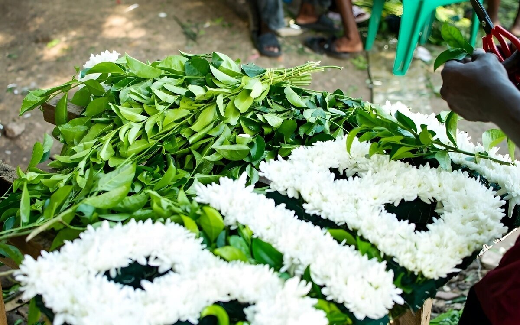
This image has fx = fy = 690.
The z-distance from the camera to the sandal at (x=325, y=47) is 2.62 meters.
